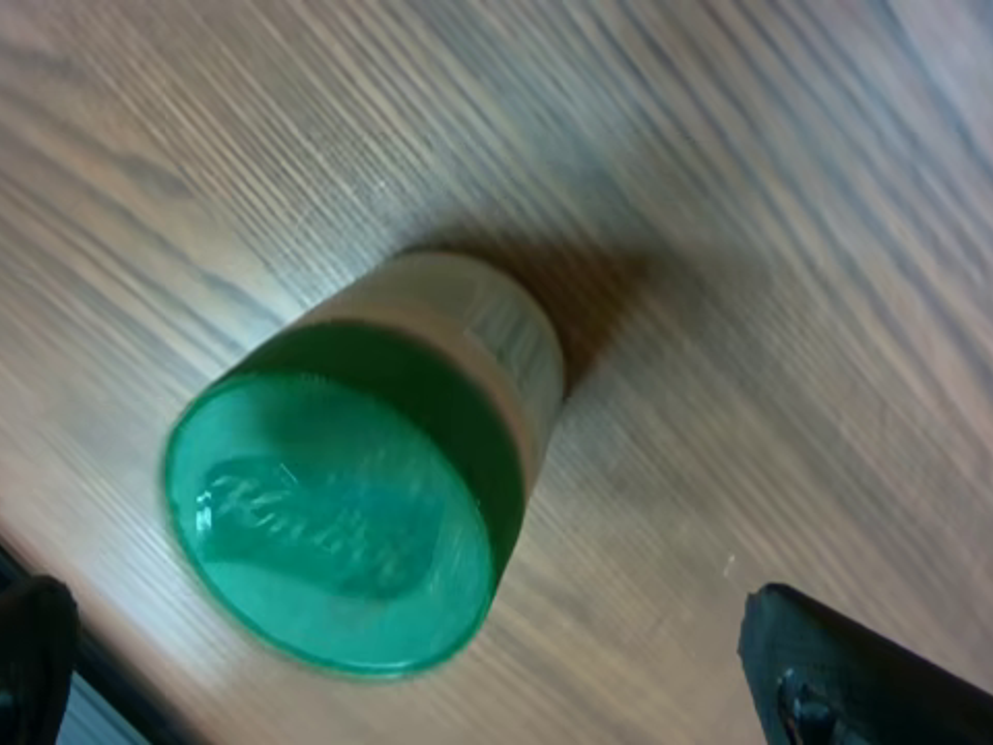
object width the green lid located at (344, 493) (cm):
6.1
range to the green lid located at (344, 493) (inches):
4.5
